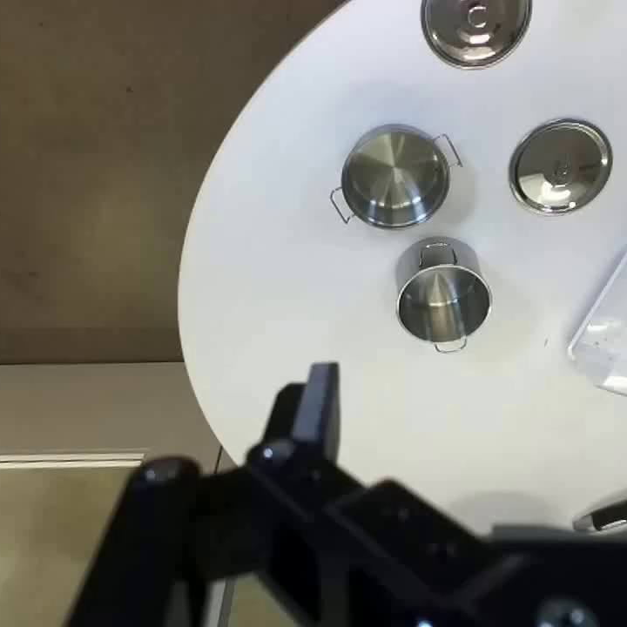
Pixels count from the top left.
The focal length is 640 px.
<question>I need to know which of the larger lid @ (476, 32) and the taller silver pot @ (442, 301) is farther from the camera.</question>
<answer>Probably the taller silver pot.</answer>
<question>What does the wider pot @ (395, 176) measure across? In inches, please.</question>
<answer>It measures about 4.1 in.</answer>
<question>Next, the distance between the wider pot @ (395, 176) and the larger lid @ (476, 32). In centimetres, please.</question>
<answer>It's about 14.7 cm.</answer>
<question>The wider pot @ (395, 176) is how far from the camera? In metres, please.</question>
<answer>It's 0.622 m away.</answer>
